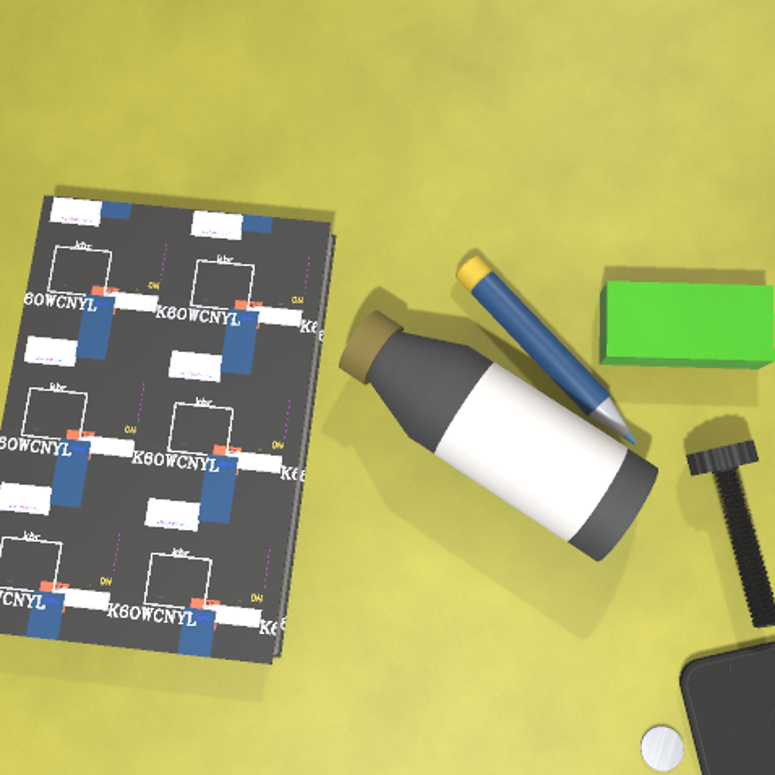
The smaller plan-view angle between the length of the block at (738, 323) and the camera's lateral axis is 3°.
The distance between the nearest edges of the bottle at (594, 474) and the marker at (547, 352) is 9 mm.
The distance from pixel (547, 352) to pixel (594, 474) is 65 mm.
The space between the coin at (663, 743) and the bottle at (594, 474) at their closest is 77 mm.
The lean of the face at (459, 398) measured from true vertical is 89°.
